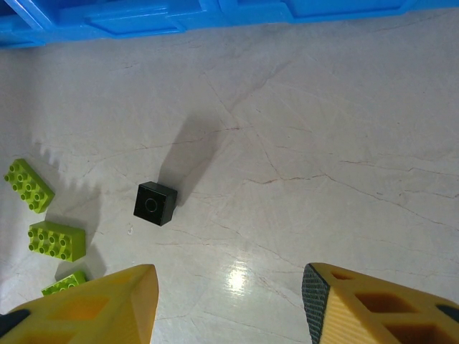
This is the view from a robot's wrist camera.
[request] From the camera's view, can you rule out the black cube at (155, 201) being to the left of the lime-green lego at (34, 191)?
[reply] yes
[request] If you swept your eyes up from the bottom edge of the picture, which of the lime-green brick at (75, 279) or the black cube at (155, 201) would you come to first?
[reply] the lime-green brick
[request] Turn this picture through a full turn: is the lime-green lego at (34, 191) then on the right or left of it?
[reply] left
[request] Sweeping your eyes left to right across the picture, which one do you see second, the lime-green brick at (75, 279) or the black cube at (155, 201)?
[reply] the black cube
